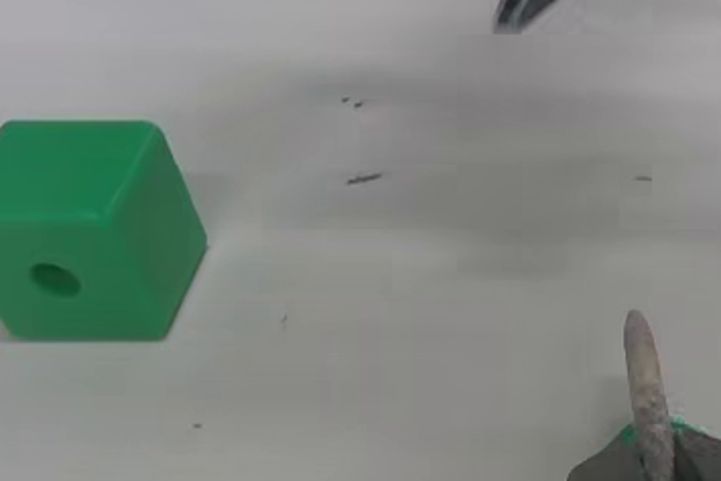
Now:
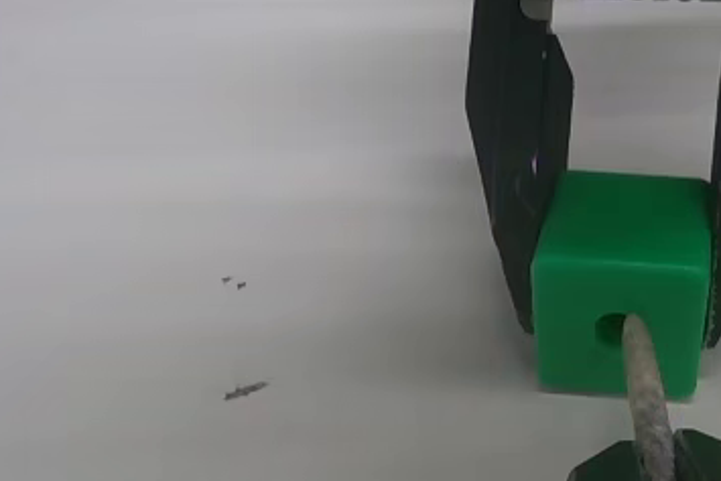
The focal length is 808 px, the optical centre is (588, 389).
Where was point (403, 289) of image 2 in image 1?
[493, 114]
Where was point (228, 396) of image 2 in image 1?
[350, 179]
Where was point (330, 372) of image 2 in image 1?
[432, 169]
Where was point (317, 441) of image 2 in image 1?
[422, 215]
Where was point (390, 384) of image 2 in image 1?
[482, 181]
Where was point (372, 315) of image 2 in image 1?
[467, 131]
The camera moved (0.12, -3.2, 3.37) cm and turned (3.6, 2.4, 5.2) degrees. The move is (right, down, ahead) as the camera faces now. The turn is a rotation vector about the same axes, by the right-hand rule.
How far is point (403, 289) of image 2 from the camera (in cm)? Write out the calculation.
In image 1: (493, 114)
Lens distortion: small
With the camera's turn undone = (493, 114) rotated by (-3.6, -2.4, -5.2) degrees = (439, 179)
Disparity in y = 179 - 289 = -110 px
Pixels from centre = 179 - 389 = -210 px
Depth = (focal length · move down - pixels from centre · move ahead) / disparity = (808 · (-3.2) - (-210) · 3.37) / (-110) = (-2585.6 - (-707.7)) / (-110) = -1877.9 / (-110) = 17.1 cm
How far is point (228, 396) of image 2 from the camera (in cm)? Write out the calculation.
In image 1: (350, 179)
Lens distortion: small
With the camera's turn undone = (350, 179) rotated by (-3.6, -2.4, -5.2) degrees = (300, 254)
Disparity in y = 254 - 396 = -142 px
Pixels from centre = 254 - 389 = -135 px
Depth = (focal length · move down - pixels from centre · move ahead) / disparity = (808 · (-3.2) - (-135) · 3.37) / (-142) = (-2585.6 - (-454.95)) / (-142) = -2130.65 / (-142) = 15.0 cm
